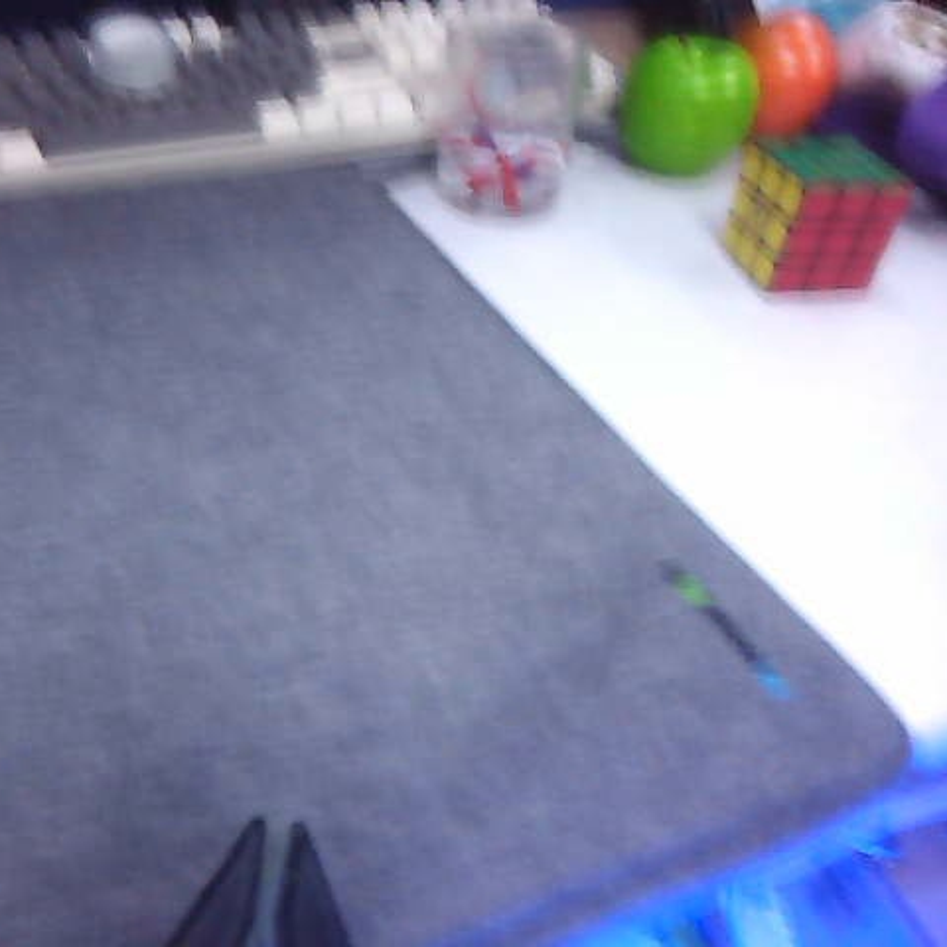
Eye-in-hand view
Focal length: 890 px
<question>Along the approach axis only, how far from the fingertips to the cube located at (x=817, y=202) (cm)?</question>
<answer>The cube located at (x=817, y=202): 37.5 centimetres.</answer>
